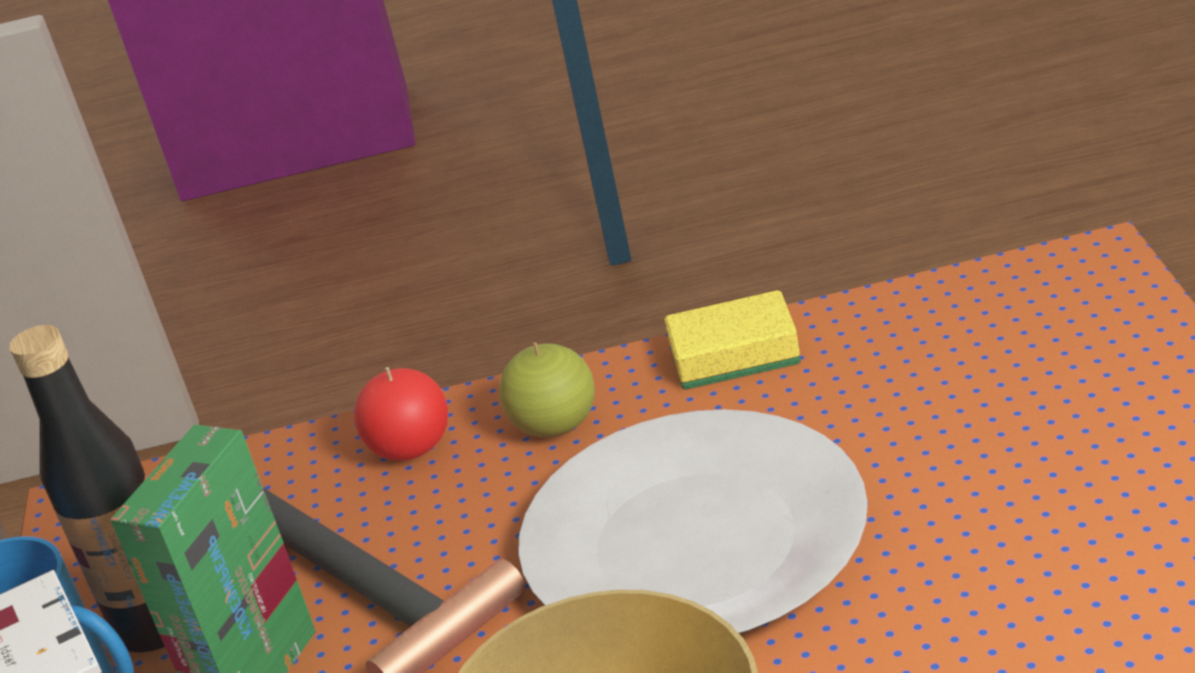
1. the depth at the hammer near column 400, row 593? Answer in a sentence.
In this image, the depth of the hammer near column 400, row 593 is roughly 1.19 meters.
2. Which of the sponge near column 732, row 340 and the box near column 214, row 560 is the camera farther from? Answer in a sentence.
In terms of distance to the camera, between the sponge near column 732, row 340 and the box near column 214, row 560 the larger belongs to the sponge.
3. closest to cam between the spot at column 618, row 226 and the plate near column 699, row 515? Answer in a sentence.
Of the spot at column 618, row 226 and the plate near column 699, row 515, the camera is closer to the plate near column 699, row 515.
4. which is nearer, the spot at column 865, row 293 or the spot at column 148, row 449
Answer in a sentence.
Of the spot at column 865, row 293 and the spot at column 148, row 449, the camera is closer to the spot at column 865, row 293.
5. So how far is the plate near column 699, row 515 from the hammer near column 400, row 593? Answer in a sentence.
The Euclidean distance from the plate near column 699, row 515 to the hammer near column 400, row 593 measures 0.20 meters.
